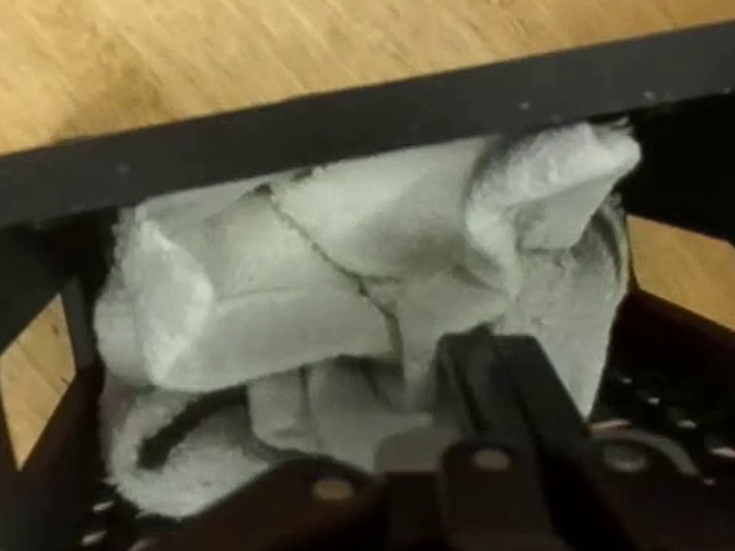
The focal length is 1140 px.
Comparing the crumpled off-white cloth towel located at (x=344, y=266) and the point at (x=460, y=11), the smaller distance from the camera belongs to the crumpled off-white cloth towel located at (x=344, y=266).
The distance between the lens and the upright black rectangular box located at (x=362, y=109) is sixteen centimetres.
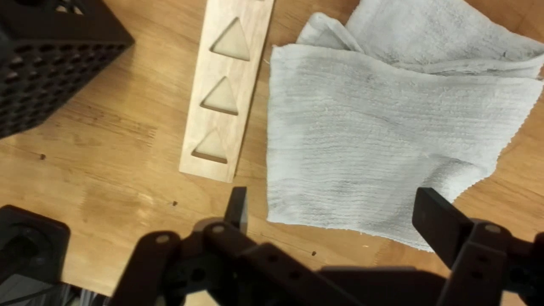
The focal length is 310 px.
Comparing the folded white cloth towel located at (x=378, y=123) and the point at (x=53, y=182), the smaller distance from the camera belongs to the folded white cloth towel located at (x=378, y=123).
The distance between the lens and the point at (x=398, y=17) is twenty-six centimetres.
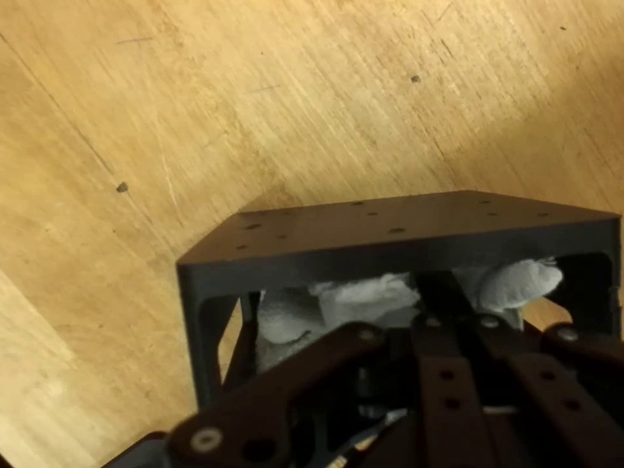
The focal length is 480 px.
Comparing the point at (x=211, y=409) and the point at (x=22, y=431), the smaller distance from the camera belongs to the point at (x=211, y=409).
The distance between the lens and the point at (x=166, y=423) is twenty-eight centimetres.
